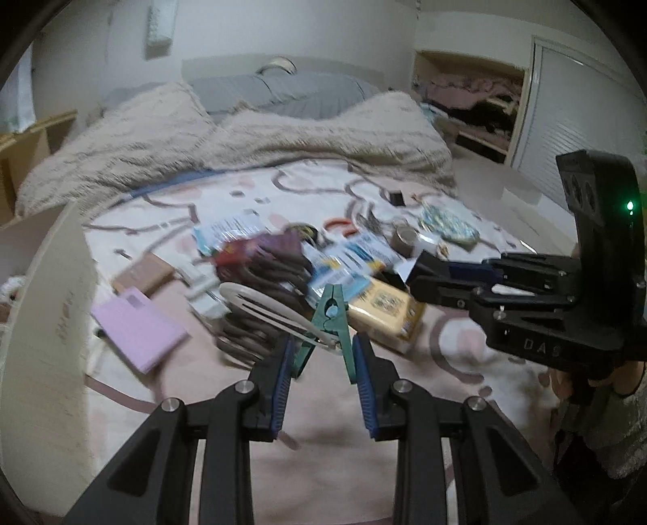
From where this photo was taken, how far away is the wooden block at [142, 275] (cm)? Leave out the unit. 24.1
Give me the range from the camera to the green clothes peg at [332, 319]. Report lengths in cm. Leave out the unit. 12.1
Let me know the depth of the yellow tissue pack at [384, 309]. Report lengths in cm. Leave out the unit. 21.4
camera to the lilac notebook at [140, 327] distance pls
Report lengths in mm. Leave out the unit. 180
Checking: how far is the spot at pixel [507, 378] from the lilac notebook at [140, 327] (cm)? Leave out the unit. 35.3
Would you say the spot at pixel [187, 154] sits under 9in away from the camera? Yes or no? No
